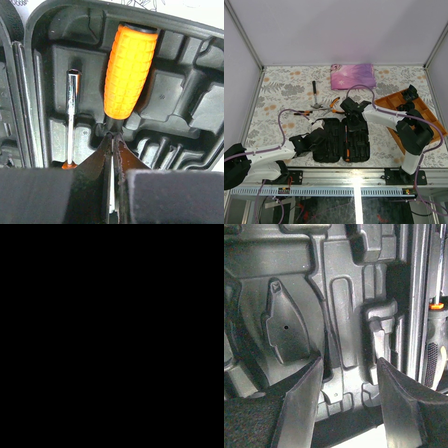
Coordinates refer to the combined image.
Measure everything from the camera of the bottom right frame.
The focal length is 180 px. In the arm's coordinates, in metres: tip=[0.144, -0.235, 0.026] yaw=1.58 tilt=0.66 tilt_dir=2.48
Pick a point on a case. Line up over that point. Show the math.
Case: pixel (343, 294)
Going straight down, the gripper lands at: (346, 357)
Gap right in the image ≈ 0.001 m
Gap up in the image ≈ 0.053 m
Image right, in the arm's axes = (cos(yaw), sin(yaw)) = (cos(1.58), sin(1.58)) = (-0.009, 1.000)
Image up, in the arm's axes = (-sin(yaw), cos(yaw)) = (-1.000, -0.009)
Move = gap right × image right + gap up × image up = 0.001 × (-0.009, 1.000) + 0.053 × (-1.000, -0.009) = (-0.053, 0.001) m
Goal = tip + move = (0.144, -0.235) + (-0.053, 0.001) = (0.091, -0.234) m
Distance to move = √((-0.053)² + 0.001²) = 0.053 m
Lined up before the move (within 0.02 m)? 0.053 ≥ 0.02, so no
